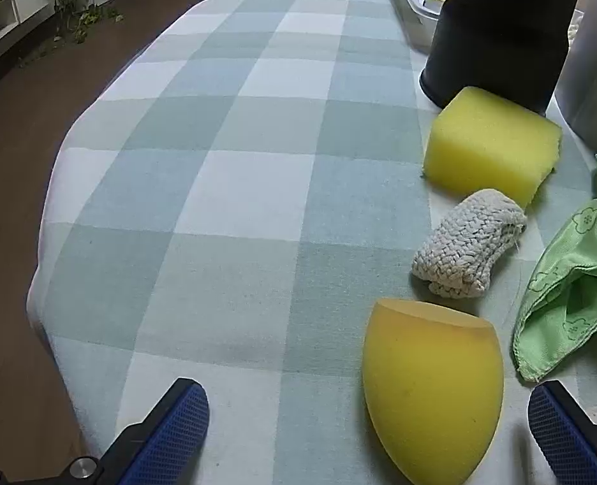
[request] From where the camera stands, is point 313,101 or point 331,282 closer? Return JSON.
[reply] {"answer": "point 331,282"}
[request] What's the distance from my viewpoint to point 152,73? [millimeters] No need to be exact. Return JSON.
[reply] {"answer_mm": 249}
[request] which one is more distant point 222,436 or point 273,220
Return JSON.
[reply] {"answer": "point 273,220"}
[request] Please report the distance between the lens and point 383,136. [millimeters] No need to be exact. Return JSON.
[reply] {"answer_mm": 195}
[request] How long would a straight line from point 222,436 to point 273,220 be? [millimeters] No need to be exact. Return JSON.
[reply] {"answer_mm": 86}
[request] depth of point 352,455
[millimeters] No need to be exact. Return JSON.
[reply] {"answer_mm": 103}
